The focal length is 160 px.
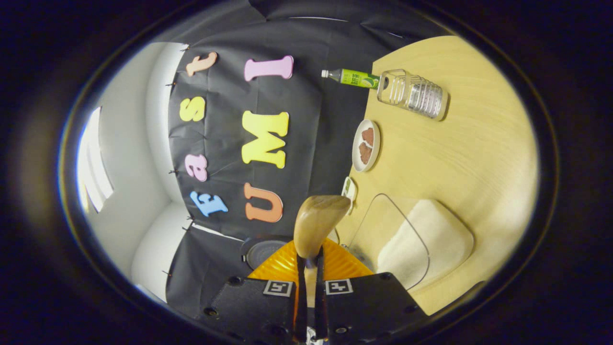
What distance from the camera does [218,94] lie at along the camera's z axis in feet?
2.430

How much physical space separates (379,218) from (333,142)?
52.9 cm

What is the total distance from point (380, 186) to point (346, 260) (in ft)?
1.307

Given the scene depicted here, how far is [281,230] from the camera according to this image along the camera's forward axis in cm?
95.6

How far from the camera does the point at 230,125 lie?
0.821 metres

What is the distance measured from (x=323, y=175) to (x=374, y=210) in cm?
44.8

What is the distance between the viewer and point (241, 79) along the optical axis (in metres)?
0.680

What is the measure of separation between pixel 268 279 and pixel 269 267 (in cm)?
1.4

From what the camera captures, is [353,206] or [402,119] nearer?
[402,119]

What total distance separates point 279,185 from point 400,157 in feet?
2.230

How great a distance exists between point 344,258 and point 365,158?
510 mm

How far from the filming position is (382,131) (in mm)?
448

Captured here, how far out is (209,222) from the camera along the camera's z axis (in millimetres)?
992

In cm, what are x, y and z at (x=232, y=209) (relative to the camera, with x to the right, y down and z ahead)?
(-50.8, 25.8, 95.0)

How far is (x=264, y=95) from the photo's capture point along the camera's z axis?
2.378ft

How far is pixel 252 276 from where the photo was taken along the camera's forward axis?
74mm

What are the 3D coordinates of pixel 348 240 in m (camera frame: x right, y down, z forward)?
(0.187, 0.320, 0.606)

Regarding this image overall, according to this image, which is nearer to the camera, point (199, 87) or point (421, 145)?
point (421, 145)

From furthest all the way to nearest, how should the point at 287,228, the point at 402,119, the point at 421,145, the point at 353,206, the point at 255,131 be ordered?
the point at 287,228, the point at 255,131, the point at 353,206, the point at 402,119, the point at 421,145

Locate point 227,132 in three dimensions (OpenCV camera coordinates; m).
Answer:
(-0.492, -0.312, 0.831)

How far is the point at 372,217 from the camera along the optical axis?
0.443 m

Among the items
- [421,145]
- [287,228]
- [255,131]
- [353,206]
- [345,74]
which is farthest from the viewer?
[287,228]

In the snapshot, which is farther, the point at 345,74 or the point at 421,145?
the point at 345,74
